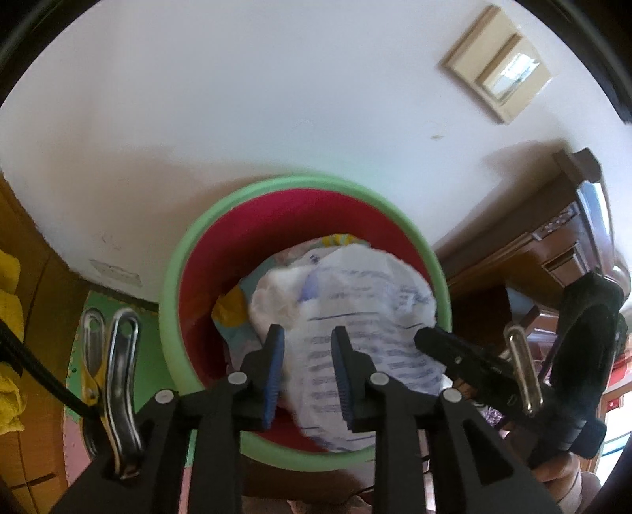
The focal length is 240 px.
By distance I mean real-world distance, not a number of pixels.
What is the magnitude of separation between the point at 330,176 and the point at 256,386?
0.657ft

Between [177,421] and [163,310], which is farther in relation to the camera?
[163,310]

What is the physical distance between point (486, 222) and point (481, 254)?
0.141 ft

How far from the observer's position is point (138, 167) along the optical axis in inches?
8.30

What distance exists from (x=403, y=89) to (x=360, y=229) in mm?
153

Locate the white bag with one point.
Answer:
(348, 316)

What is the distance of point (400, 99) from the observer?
147mm

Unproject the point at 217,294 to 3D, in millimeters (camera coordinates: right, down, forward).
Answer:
(-100, 27, 258)

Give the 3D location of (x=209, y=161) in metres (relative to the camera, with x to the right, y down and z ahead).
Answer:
(-0.099, -0.110, 0.213)

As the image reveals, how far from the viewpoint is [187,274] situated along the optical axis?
0.523 ft

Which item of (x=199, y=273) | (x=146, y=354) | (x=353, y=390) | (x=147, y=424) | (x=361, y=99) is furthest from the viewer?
(x=146, y=354)

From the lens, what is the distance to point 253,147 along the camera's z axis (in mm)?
201

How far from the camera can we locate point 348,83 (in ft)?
0.464

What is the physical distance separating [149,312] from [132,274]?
333mm

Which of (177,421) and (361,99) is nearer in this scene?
(177,421)

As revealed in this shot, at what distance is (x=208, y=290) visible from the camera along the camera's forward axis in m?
0.233

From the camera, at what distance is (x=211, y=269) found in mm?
220

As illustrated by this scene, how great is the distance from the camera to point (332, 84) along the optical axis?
5.67 inches
